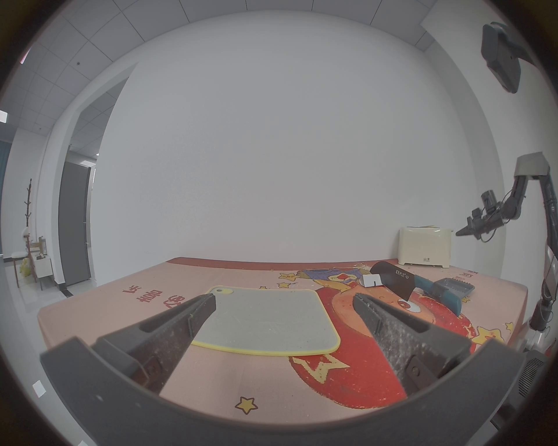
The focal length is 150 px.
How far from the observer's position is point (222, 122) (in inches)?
23.93

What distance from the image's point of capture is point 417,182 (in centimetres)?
62.4

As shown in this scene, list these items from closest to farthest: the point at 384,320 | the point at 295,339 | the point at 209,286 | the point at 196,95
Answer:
the point at 384,320 → the point at 295,339 → the point at 209,286 → the point at 196,95

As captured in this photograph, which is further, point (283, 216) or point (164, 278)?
point (283, 216)

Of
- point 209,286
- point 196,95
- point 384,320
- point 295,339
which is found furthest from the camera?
point 196,95

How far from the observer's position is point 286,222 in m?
0.62

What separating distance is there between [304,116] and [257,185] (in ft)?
1.33

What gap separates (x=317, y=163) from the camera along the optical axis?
0.62 m

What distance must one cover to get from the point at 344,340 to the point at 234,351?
15.7cm

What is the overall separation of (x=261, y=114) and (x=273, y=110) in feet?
0.20

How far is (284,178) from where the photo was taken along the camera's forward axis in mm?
619

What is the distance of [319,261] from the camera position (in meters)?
0.62

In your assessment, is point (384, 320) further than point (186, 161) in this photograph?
No

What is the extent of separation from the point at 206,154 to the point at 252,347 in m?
0.72

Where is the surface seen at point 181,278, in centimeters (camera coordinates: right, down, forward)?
(-29.5, 16.2, 38.3)

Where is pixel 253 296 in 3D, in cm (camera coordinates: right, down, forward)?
(-6.1, 16.5, 31.7)

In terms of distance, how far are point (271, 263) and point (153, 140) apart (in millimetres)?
887

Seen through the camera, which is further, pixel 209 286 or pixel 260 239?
pixel 260 239

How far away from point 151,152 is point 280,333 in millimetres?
960

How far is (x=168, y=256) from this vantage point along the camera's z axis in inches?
23.97

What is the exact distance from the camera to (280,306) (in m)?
0.28

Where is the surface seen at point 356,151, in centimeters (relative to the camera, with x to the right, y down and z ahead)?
(35.4, -33.7, 62.1)

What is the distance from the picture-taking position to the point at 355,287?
0.36 metres
